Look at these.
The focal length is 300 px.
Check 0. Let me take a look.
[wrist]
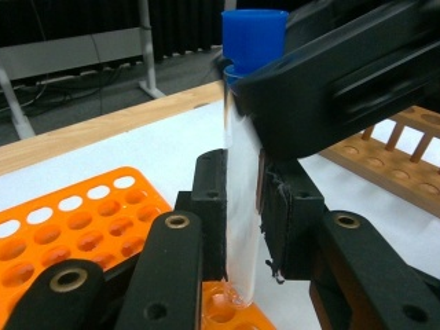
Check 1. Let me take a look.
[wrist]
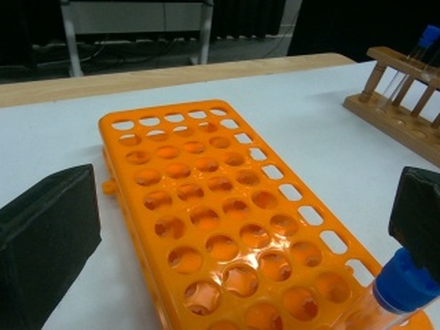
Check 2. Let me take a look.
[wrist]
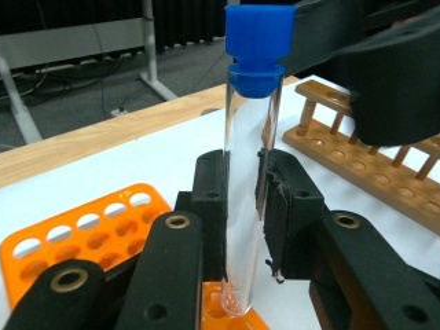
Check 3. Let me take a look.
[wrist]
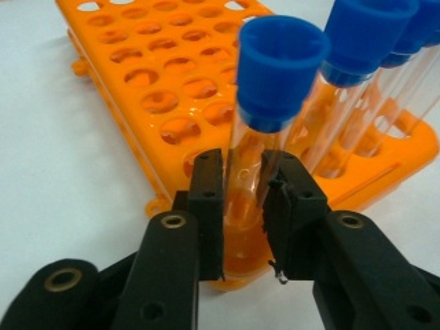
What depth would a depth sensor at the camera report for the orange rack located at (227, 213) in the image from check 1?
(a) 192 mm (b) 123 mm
(a)
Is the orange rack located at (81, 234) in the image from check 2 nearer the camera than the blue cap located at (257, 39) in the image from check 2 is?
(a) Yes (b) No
(b)
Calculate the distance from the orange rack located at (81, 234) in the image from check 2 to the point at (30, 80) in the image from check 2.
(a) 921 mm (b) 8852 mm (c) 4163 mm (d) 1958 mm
(d)
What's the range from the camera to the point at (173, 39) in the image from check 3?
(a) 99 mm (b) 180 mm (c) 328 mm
(b)
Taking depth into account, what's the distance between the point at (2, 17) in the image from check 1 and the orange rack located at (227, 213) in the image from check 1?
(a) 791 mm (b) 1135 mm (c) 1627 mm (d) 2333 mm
(c)
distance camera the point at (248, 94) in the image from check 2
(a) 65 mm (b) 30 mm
(a)
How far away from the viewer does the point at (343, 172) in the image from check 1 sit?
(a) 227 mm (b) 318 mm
(b)
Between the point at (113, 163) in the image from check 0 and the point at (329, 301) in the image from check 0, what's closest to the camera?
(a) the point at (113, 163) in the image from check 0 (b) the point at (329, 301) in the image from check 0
(b)
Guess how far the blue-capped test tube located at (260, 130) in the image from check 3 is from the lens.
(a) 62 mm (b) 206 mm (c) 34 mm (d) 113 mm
(a)
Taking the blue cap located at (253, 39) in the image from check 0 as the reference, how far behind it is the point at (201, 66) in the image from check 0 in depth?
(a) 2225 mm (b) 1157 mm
(a)
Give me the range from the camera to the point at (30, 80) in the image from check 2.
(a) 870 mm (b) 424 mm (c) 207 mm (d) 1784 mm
(d)
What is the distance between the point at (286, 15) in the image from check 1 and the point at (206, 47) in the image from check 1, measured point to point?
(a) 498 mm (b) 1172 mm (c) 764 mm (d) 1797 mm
(b)
